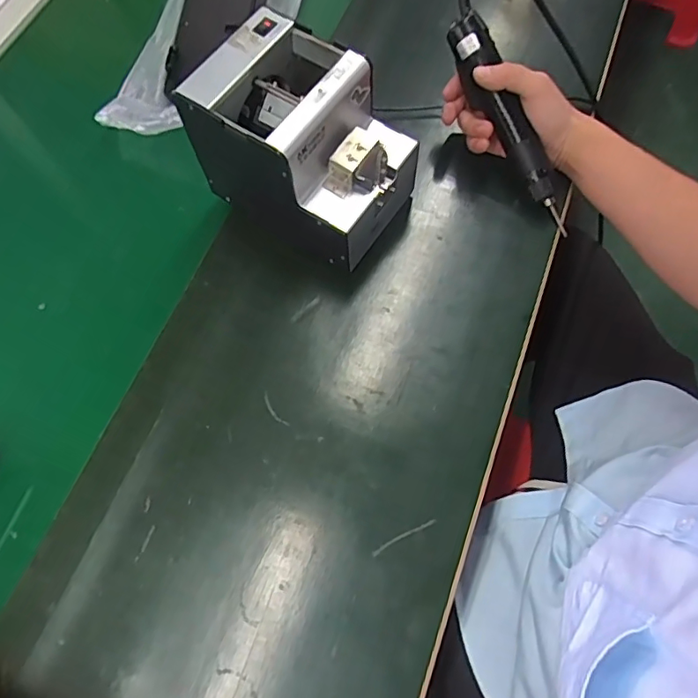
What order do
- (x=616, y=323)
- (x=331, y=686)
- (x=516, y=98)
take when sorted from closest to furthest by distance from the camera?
(x=331, y=686) < (x=516, y=98) < (x=616, y=323)

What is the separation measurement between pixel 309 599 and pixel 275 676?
2.34 inches

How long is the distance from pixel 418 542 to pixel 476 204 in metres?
0.36

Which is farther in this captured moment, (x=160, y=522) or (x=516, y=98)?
(x=516, y=98)

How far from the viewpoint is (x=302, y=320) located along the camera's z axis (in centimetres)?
53.3

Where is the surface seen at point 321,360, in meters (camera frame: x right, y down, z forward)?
(-0.027, 0.011, 0.511)

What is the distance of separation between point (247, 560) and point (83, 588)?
0.14 m

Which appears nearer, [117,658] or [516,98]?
[117,658]

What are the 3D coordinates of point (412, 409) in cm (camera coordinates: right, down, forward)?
(5.8, 5.6, 48.8)

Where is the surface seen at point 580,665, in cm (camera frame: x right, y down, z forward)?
(13.9, 19.1, 31.7)

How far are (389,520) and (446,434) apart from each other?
3.55 inches

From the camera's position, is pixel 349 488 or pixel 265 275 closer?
pixel 349 488

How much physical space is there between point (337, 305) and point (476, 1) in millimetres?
538

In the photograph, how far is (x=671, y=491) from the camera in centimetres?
35.3

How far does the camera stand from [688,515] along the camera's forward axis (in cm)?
31.9

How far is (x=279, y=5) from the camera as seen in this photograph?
2.247ft

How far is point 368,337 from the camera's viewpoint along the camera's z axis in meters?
0.52

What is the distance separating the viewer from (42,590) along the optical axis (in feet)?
1.46

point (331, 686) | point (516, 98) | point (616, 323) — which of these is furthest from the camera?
point (616, 323)

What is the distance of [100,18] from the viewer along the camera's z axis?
2.659ft

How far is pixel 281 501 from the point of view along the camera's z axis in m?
0.47

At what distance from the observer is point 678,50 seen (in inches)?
66.04

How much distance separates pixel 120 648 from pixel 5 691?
88mm
